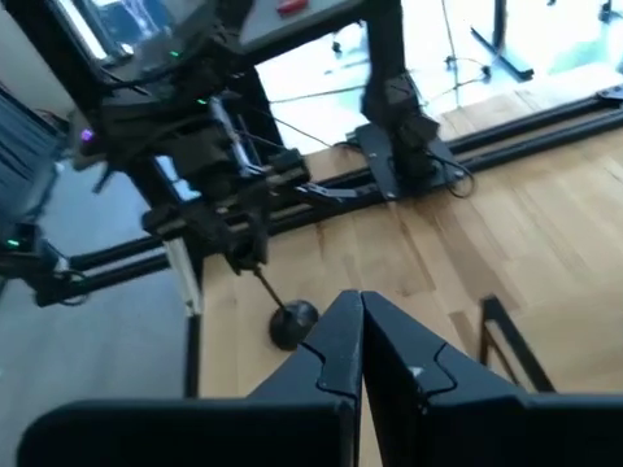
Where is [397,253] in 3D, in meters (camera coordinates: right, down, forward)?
(0.119, 0.028, 0.576)

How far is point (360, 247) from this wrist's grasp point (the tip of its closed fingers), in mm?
497

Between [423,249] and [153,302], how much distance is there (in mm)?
1501

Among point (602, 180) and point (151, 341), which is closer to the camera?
point (602, 180)

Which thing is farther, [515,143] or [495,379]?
[515,143]

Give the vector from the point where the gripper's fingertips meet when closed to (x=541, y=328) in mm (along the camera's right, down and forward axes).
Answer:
(156, 52, 196)

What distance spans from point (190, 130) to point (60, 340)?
5.717 ft

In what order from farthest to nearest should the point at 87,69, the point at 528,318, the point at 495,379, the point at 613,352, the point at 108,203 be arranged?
the point at 108,203, the point at 87,69, the point at 528,318, the point at 613,352, the point at 495,379

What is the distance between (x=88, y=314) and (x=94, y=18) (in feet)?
8.012

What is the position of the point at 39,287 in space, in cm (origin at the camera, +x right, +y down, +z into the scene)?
(-42.5, 8.4, 66.8)

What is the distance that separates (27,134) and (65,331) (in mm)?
1812

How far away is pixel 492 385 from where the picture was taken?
0.193 ft

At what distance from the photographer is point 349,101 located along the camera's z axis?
2.508m

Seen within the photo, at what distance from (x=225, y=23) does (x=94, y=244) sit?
2.130 meters

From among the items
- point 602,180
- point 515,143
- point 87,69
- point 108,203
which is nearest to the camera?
point 87,69

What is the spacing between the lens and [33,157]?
2.923 meters

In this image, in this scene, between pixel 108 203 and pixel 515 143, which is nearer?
pixel 515 143

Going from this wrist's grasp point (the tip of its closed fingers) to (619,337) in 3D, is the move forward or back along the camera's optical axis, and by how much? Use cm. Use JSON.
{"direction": "forward", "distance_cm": 17.6}

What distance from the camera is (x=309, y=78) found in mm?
2860

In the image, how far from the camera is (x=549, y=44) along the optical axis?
235.8 cm

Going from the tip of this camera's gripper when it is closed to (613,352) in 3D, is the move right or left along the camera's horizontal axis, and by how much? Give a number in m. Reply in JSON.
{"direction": "right", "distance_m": 0.193}

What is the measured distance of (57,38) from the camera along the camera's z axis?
0.429 meters

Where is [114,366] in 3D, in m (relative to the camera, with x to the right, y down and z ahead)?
(-0.750, 0.508, 1.626)

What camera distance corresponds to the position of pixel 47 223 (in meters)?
2.527

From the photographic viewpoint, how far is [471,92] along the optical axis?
2249 millimetres

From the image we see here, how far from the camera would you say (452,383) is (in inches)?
2.36

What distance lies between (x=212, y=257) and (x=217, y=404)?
0.654 metres
